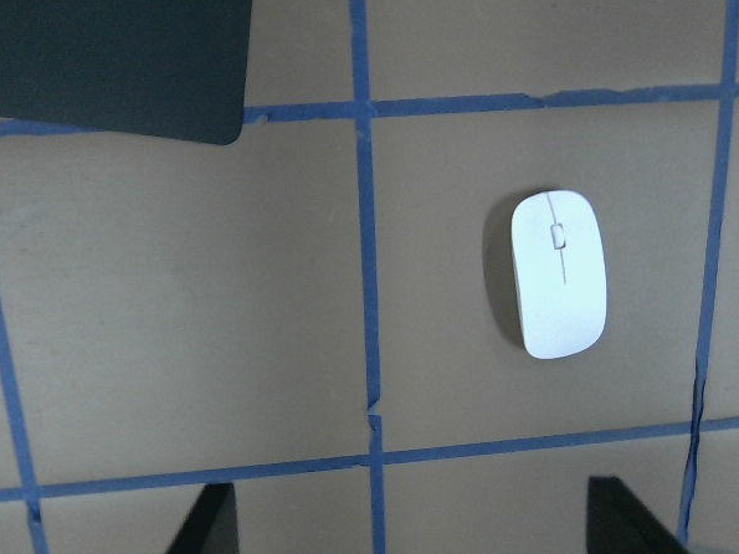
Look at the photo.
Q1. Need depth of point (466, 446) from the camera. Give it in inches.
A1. 16.5 inches

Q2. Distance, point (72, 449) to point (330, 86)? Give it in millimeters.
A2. 296 millimeters

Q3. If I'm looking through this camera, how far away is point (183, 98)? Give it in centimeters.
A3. 34.5 centimeters

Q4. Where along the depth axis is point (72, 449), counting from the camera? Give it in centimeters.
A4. 39.0 centimeters

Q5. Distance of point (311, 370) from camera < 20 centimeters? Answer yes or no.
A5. no

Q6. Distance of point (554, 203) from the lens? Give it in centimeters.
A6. 36.8 centimeters

